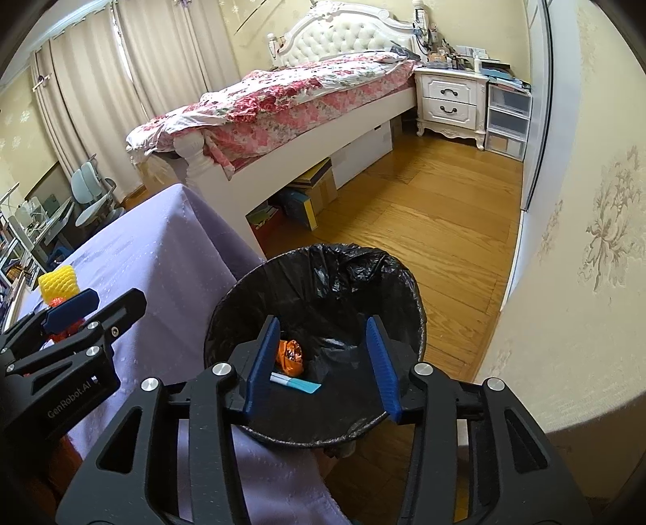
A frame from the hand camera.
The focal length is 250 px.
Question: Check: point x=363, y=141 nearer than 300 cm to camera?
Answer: yes

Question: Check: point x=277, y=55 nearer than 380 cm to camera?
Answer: yes

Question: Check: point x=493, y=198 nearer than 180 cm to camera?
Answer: yes

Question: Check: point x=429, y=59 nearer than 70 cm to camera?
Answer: no

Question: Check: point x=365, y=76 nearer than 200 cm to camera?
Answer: yes

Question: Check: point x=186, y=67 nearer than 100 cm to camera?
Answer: no

